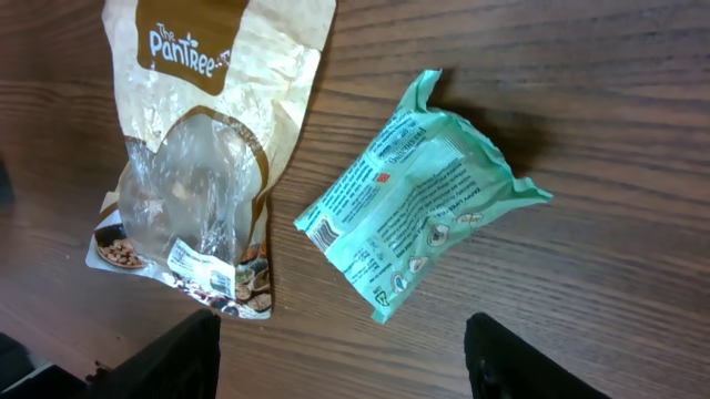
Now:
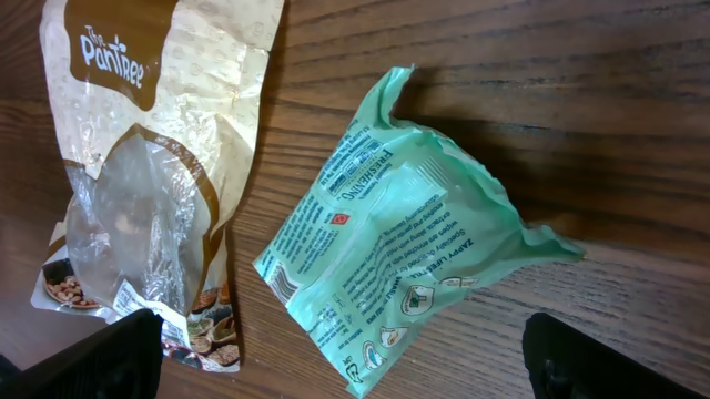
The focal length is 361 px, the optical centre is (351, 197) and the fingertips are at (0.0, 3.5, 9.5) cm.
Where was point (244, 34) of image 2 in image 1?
[301, 37]
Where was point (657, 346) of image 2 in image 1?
[595, 263]
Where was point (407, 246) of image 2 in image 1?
[435, 194]
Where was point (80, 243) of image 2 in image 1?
[135, 209]
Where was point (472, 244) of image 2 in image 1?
[479, 191]
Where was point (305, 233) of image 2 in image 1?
[354, 189]
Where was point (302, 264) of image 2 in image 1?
[347, 214]
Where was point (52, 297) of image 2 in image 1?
[103, 258]
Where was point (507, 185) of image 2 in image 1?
[503, 151]
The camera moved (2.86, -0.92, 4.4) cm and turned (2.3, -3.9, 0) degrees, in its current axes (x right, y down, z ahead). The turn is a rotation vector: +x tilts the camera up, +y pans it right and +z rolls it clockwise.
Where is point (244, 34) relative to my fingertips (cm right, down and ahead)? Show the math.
In image 1: (301, 37)
Lens distortion: small
Without the rotation = (301, 37) rotated by (-2.3, 3.9, 0) degrees = (326, 55)
Parallax in x = 326 - 244 = 82 px
Pixels from centre = 326 - 351 = -25 px
Depth = (focal length * move right - pixels from centre * move ahead) / parallax = (361 * 2.86 - (-25) * 4.4) / 82 = (1032.46 - (-110)) / 82 = 1142.46 / 82 = 13.9 cm
Right of the camera = (x - centre x) * depth / focal length = (244 - 351) * 13.9 / 361 = -4.1 cm
Down from the camera = (y - centre y) * depth / focal length = (34 - 197) * 13.9 / 361 = -6.3 cm
Offset = (right, down, depth) - fingertips = (-4.1, -6.3, 13.9) - (0.0, 3.5, 9.5) = (-4.1, -9.8, 4.4) cm
Would closing now pinch that exact spot? no
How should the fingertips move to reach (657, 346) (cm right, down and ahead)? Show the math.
In image 1: (595, 263)
Lens distortion: small
Without the rotation = (595, 263) rotated by (-2.3, 3.9, 0) degrees = (635, 282)
Parallax in y = 282 - 346 = -64 px
Pixels from centre = 282 - 197 = 85 px
Depth = (focal length * move down - pixels from centre * move ahead) / parallax = (361 * (-0.92) - 85 * 4.4) / (-64) = (-332.12 - 374) / (-64) = -706.12 / (-64) = 11.0 cm
Right of the camera = (x - centre x) * depth / focal length = (657 - 351) * 11.0 / 361 = 9.3 cm
Down from the camera = (y - centre y) * depth / focal length = (346 - 197) * 11.0 / 361 = 4.5 cm
Offset = (right, down, depth) - fingertips = (9.3, 4.5, 11.0) - (0.0, 3.5, 9.5) = (9.3, 1.0, 1.5) cm
Would closing now pinch that exact spot? no
